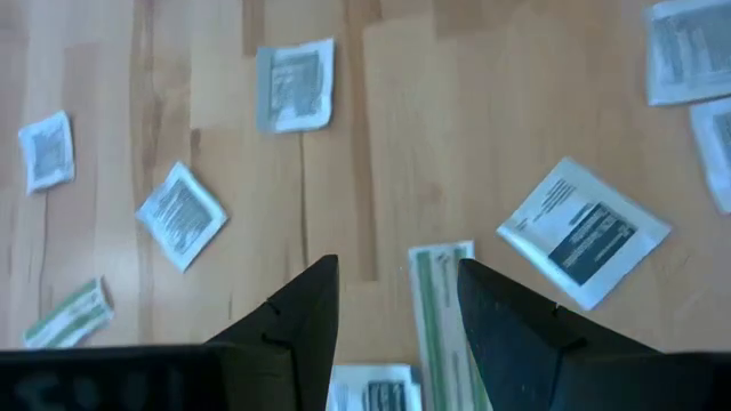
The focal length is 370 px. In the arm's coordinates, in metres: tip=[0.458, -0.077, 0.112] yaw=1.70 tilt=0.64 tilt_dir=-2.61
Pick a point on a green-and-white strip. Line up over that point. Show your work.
Green-and-white strip: pixel (438, 320)
Spot straight below the gripper: (437, 283)
Error right in the picture ≈ 0.000 m
Error up in the picture ≈ -0.019 m
Picture right, in the arm's axes = (cos(yaw), sin(yaw)) = (cos(1.70), sin(1.70)) = (-0.129, 0.992)
Picture up, in the arm's axes = (-sin(yaw), cos(yaw)) = (-0.992, -0.129)
Move = error right × picture right + error up × picture up = 0.000 × (-0.129, 0.992) + (-0.019) × (-0.992, -0.129) = (0.019, 0.002) m
Goal = tip + move = (0.458, -0.077) + (0.019, 0.002) = (0.477, -0.075) m
Length of the move = √(0.019² + 0.002²) = 0.019 m
Lined up before the move (within 0.02 m)? 0.019 < 0.02, so yes
